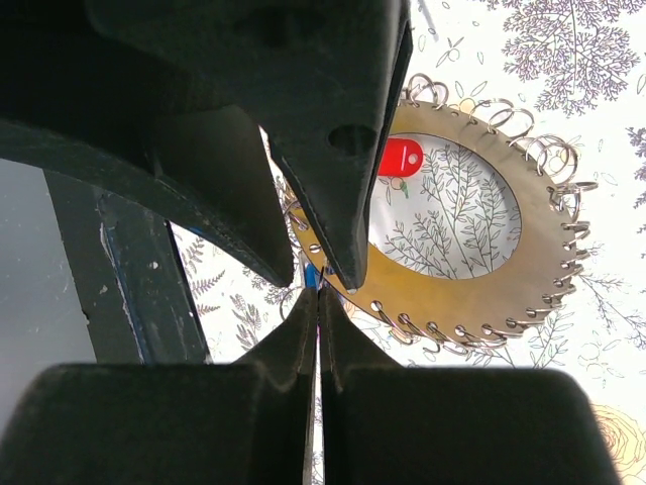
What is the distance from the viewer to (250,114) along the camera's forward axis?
0.056 meters

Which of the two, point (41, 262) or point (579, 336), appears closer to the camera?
point (579, 336)

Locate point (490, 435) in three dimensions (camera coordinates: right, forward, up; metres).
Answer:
(0.013, 0.030, -0.014)

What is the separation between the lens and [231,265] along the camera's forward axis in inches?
11.59

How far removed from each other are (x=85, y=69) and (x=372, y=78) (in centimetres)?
4.5

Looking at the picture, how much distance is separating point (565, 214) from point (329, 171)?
0.172 metres

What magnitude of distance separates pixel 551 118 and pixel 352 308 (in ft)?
0.520

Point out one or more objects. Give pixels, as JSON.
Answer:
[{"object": "keyring", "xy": [545, 274]}]

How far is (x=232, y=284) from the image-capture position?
0.968ft

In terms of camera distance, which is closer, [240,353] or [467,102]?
[467,102]

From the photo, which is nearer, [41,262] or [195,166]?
[195,166]

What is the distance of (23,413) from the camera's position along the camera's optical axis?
3.2 cm

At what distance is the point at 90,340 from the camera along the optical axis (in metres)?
0.358

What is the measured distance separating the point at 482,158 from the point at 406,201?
50mm

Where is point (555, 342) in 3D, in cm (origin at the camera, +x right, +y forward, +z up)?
(12.8, 21.7, -5.2)

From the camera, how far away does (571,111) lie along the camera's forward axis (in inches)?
8.19

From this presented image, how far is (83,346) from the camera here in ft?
1.187

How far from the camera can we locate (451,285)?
16.7 centimetres
